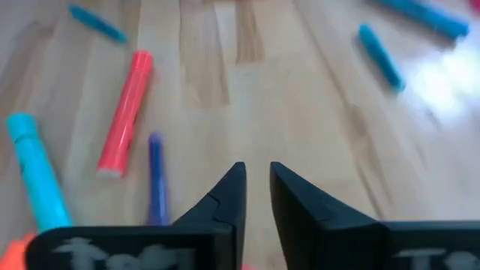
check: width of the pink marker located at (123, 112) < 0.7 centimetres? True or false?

False

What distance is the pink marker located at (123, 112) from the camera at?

0.196 metres

